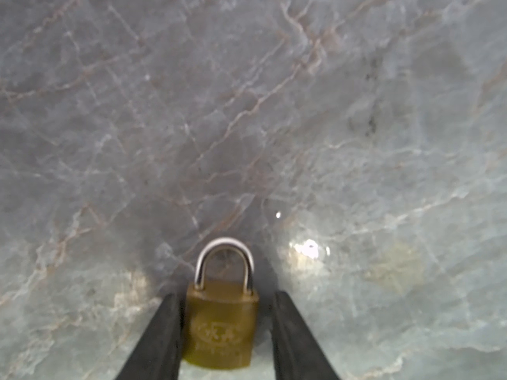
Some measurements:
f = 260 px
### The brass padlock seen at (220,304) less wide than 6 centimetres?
Yes

